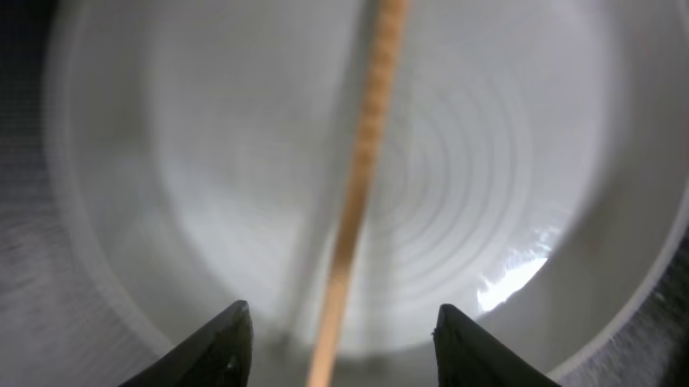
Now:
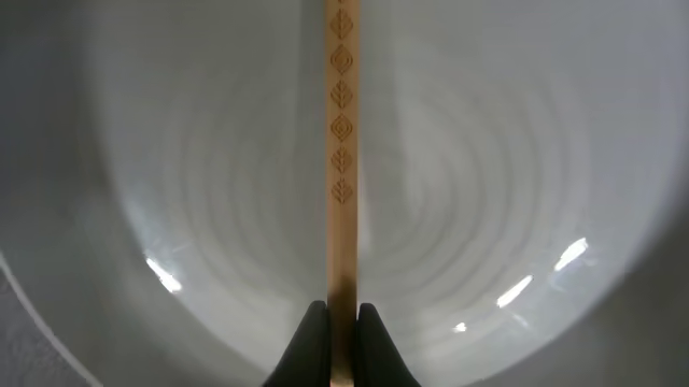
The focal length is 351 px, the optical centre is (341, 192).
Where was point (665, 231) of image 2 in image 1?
[589, 207]
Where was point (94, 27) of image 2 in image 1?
[156, 43]
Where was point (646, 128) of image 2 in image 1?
[568, 126]
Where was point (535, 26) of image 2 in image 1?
[483, 49]
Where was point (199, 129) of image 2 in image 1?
[231, 122]
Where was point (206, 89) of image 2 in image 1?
[238, 91]
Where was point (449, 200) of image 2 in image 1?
[422, 180]
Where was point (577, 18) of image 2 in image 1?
[512, 44]
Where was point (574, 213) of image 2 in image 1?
[519, 192]
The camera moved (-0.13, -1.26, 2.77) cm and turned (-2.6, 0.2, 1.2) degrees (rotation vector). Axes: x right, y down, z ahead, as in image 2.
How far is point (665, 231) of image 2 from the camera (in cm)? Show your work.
In image 1: (589, 207)
Lens distortion: small
With the camera's turn undone = (589, 207) rotated by (2.6, -0.2, -1.2) degrees = (587, 186)
Disparity in x = 587 - 665 = -78 px
Pixels from centre = 587 - 341 = 246 px
Depth = (focal length * move right - pixels from centre * move ahead) / disparity = (351 * (-0.13) - 246 * 2.77) / (-78) = (-45.63 - 681.42) / (-78) = -727.05 / (-78) = 9.3 cm
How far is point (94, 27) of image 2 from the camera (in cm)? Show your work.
In image 1: (156, 43)
Lens distortion: small
With the camera's turn undone = (156, 43) rotated by (2.6, -0.2, -1.2) degrees = (147, 28)
Disparity in x = 147 - 94 = 53 px
Pixels from centre = 147 - 341 = -194 px
Depth = (focal length * move right - pixels from centre * move ahead) / disparity = (351 * (-0.13) - (-194) * 2.77) / 53 = (-45.63 - (-537.38)) / 53 = 491.75 / 53 = 9.3 cm
